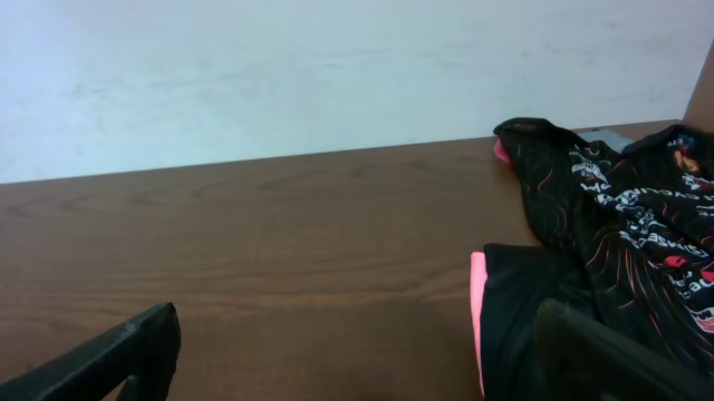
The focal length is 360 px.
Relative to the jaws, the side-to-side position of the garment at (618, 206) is 27.0 cm right.
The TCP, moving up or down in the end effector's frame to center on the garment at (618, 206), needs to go 8.9 cm down.
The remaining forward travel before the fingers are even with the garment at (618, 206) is 26.2 cm.
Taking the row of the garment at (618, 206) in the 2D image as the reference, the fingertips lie below it.
